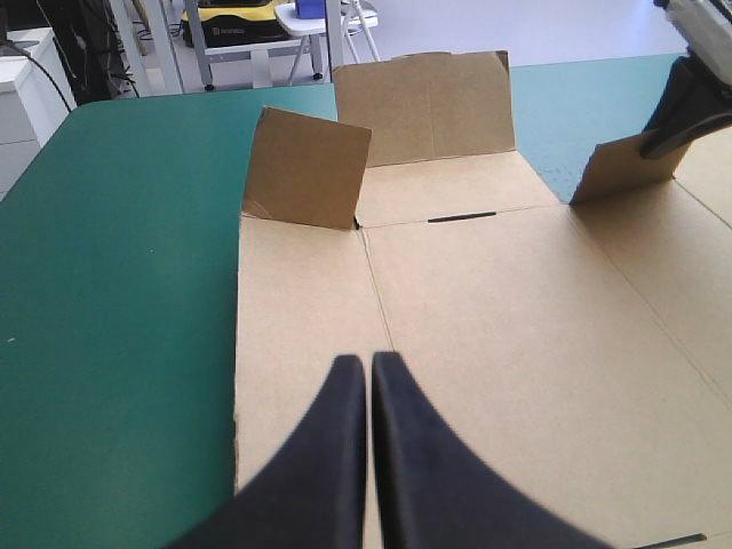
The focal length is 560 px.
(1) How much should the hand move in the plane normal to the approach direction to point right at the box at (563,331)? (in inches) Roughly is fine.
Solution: 5 in right / 4 in down
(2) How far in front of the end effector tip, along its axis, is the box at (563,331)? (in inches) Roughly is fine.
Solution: approximately 9 in
